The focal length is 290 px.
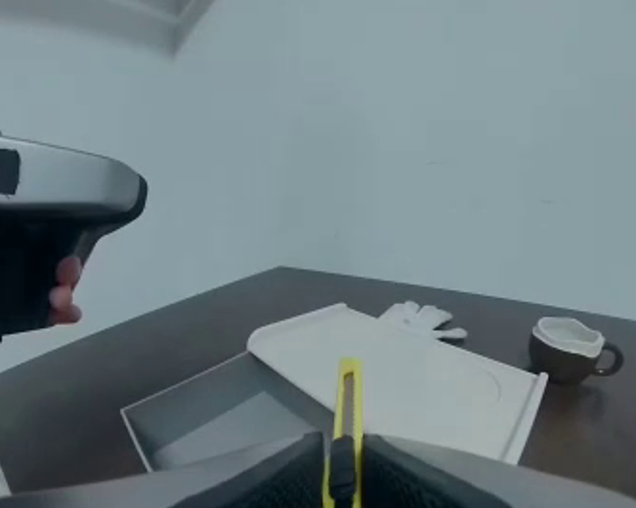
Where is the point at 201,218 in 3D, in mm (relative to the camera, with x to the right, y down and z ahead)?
(-475, -149, 1153)

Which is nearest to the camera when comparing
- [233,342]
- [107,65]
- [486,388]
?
[486,388]

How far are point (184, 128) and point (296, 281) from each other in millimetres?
853

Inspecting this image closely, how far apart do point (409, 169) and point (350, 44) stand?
0.417 meters

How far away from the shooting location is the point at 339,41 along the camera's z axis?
2.563 feet

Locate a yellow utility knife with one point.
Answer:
[342, 444]

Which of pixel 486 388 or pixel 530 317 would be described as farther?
pixel 530 317

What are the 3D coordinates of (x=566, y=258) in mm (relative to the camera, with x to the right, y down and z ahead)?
(613, -4, 579)

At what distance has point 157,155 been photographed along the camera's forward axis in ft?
3.664

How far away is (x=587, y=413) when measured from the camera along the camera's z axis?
23.2cm

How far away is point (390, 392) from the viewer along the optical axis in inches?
8.14

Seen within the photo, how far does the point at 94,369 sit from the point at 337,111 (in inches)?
33.04

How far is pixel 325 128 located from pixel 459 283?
58.7cm

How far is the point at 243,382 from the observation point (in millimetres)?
283

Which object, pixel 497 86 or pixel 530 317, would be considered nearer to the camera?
pixel 530 317

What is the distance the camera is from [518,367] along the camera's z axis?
0.350 metres

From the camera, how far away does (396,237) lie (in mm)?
786

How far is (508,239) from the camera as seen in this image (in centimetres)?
64.5
